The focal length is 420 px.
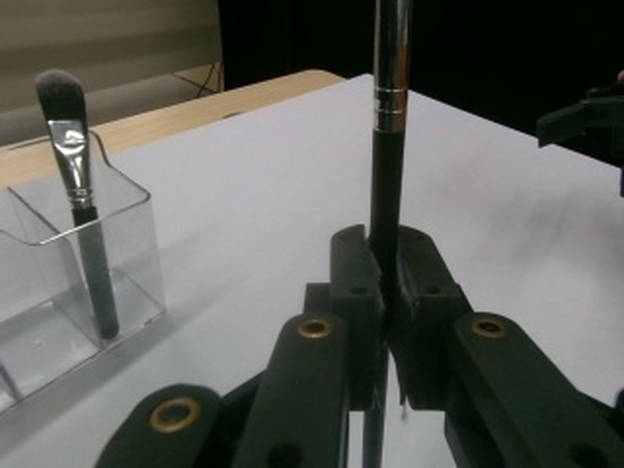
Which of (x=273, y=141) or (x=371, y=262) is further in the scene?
(x=273, y=141)

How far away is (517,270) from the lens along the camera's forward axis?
336mm

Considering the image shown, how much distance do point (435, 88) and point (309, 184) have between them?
2.764 ft

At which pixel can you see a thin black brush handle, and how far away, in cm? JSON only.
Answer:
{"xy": [389, 147], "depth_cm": 8.3}

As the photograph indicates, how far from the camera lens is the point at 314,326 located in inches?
2.83

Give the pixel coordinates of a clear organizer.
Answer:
[10, 293]

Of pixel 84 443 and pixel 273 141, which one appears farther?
pixel 273 141

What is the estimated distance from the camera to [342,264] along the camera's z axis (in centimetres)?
8.8

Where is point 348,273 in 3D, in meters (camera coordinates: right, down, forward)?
(0.007, 0.008, 0.084)

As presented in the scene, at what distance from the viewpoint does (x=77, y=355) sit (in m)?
0.227

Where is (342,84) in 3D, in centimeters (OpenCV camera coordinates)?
(4.5, -22.0, 62.3)

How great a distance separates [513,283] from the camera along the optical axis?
32.3 cm

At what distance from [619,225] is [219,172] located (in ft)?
1.305

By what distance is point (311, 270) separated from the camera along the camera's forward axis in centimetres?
31.1

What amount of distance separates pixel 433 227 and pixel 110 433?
0.280 meters

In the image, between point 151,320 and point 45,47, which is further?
point 45,47

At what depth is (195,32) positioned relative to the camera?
5.655 ft

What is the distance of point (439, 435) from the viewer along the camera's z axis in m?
0.222

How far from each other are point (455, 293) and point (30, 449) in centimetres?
21.6
